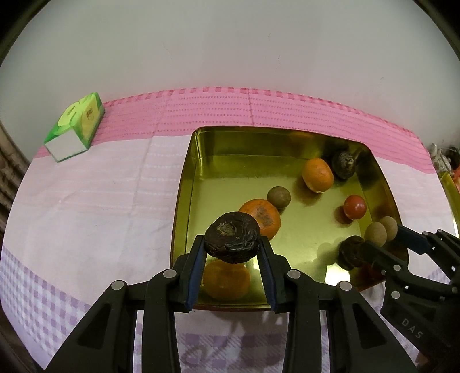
Which edge should a side-to-side scan start from, left or right, if the red fruit located at x=355, y=207 is meant to come ahead of the dark wrinkled fruit located at x=232, y=238?
right

In a left-right flipped copy of this picture, which side would the dark wrinkled fruit located at x=232, y=238 be on relative to the red fruit located at x=355, y=207, left or right?
right

